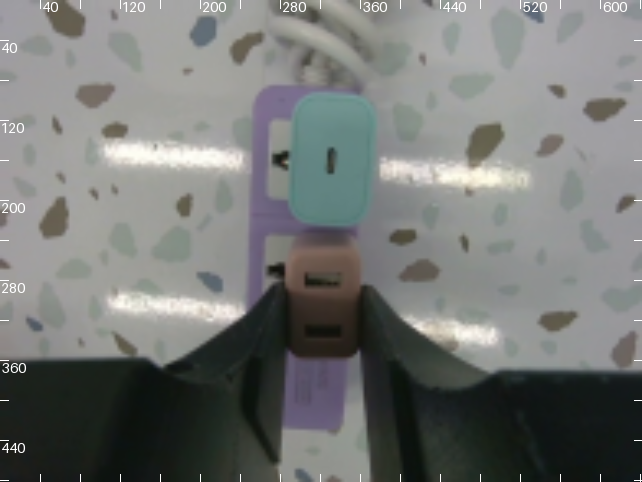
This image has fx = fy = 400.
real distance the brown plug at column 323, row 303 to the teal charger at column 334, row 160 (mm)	47
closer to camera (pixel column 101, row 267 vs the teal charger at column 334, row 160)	teal charger at column 334, row 160
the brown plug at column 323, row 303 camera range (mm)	132
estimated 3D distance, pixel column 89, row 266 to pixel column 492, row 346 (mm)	224
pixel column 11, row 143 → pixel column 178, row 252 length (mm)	106
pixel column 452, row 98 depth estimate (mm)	191
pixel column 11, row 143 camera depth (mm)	207
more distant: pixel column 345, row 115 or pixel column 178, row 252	pixel column 178, row 252
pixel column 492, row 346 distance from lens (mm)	211
